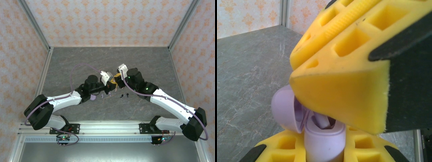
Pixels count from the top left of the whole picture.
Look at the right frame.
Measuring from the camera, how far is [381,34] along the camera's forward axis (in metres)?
0.035

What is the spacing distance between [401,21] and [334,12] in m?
0.040

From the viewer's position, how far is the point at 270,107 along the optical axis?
1.039 ft

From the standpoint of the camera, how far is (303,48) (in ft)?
0.197

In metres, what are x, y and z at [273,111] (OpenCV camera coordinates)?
(-0.023, 0.014, 0.061)

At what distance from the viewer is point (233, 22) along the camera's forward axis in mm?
520

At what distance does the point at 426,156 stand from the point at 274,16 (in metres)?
0.809

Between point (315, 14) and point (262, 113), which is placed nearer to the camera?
point (262, 113)

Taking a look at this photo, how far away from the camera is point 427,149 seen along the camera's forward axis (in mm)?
326

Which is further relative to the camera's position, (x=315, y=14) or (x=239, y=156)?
(x=315, y=14)

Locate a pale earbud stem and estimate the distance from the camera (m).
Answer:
[324,122], 0.062 m

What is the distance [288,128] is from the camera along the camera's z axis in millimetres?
60

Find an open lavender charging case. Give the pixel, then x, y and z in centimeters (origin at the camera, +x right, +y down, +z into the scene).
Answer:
(325, 139), at (0.1, 2.4, 5.4)

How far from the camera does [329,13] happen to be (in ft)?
0.215

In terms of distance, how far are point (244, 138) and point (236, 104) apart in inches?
3.54

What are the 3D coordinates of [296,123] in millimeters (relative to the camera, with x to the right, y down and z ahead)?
(-12, 19, 59)

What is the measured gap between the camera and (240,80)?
0.355 metres

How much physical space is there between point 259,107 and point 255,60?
197 millimetres

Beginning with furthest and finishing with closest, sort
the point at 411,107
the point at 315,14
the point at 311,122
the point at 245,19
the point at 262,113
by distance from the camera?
the point at 315,14
the point at 245,19
the point at 262,113
the point at 311,122
the point at 411,107
